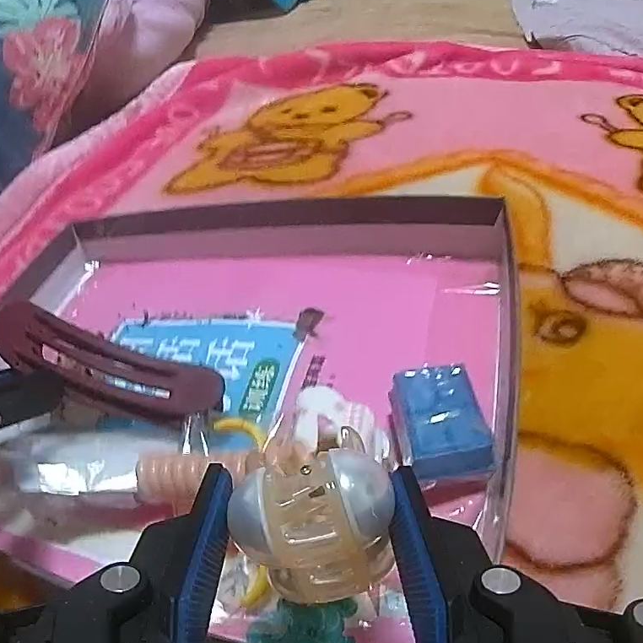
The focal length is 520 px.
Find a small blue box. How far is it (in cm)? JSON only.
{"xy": [442, 432], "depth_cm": 17.2}
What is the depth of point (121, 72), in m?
0.63
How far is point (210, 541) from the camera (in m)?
0.09
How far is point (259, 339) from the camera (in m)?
0.26
